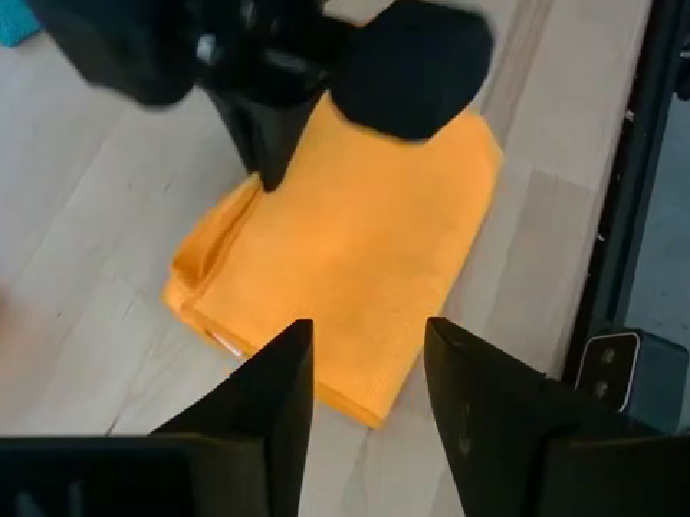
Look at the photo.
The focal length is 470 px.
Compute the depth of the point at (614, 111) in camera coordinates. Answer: Approx. 13.6 inches
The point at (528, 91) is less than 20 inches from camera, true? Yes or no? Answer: Yes
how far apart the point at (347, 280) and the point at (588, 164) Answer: Approx. 7.5 inches
